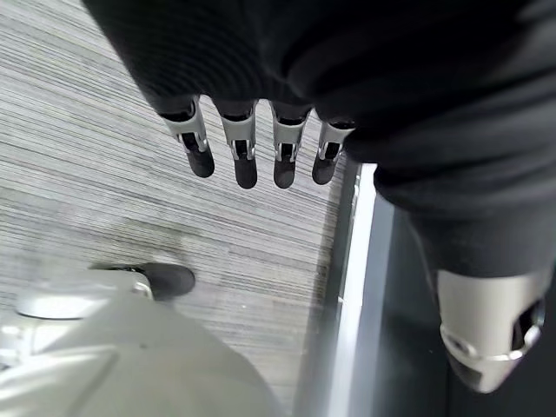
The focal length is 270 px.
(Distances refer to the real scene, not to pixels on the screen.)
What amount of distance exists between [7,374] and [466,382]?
6.90 inches

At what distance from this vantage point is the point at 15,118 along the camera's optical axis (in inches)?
17.06

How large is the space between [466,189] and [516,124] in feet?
0.043

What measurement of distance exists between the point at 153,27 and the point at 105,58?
1.889ft

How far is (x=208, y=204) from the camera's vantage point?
53.5 centimetres

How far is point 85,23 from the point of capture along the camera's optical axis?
1.568ft

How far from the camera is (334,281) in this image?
22.28 inches

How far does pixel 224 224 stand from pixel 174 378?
429 mm

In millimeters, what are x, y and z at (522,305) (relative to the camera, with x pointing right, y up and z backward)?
(56, -19, -64)

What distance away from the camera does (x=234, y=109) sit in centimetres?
12.6

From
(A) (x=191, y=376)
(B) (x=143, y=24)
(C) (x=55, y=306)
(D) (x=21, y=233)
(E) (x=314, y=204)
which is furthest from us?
(E) (x=314, y=204)

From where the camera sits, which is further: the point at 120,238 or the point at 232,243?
the point at 232,243

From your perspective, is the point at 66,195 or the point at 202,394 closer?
the point at 202,394

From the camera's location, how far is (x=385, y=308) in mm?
521

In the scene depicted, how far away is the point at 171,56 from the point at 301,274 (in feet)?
1.861

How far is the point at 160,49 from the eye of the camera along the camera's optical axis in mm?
64

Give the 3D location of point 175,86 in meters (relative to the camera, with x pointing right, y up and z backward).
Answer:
(-0.031, 0.039, -0.077)

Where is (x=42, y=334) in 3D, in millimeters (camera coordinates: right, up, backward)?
(-184, -84, -206)

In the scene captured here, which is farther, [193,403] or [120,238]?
[120,238]

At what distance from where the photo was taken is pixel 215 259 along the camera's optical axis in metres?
0.539

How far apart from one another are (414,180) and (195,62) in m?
0.059

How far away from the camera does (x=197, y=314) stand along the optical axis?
52.7 centimetres

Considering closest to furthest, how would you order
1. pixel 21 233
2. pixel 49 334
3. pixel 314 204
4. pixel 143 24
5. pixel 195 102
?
pixel 143 24 → pixel 195 102 → pixel 49 334 → pixel 21 233 → pixel 314 204
